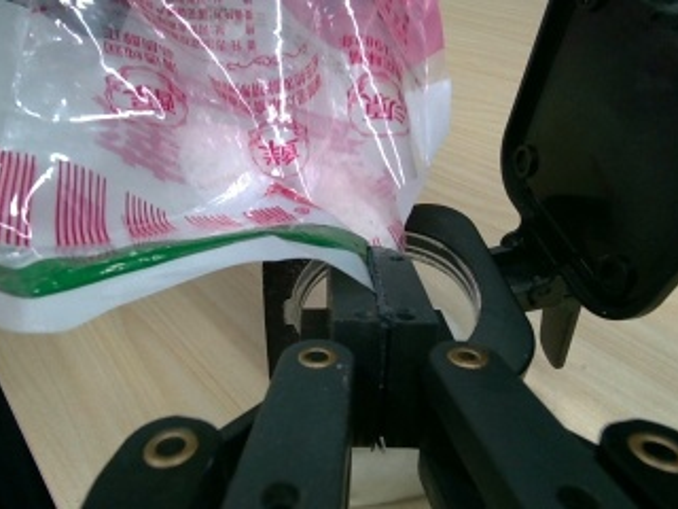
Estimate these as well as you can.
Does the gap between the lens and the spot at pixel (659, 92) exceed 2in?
yes
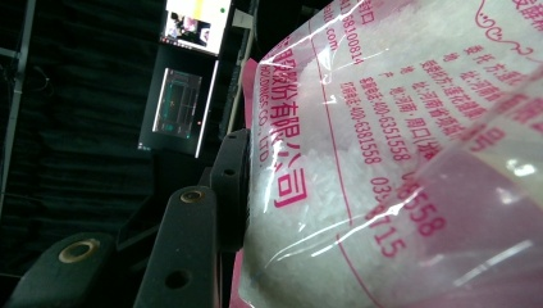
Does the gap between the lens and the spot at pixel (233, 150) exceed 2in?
yes
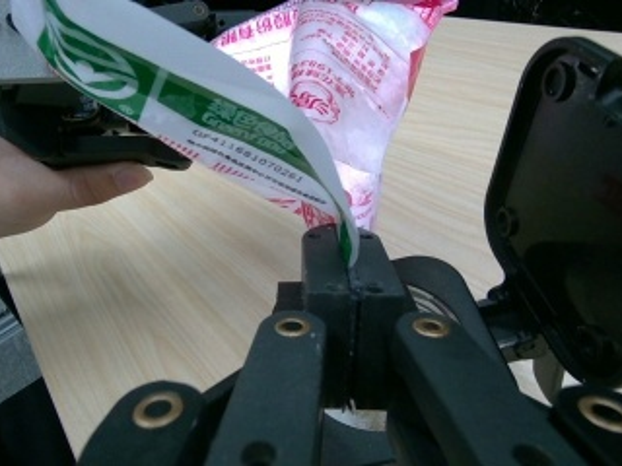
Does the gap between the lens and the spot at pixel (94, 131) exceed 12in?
no
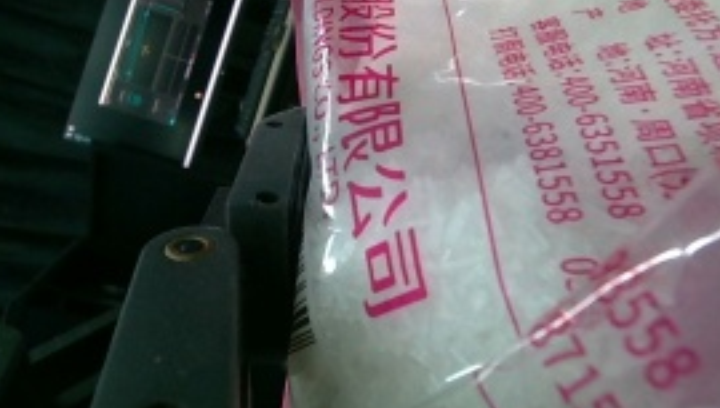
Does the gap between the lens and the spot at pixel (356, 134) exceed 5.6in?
no
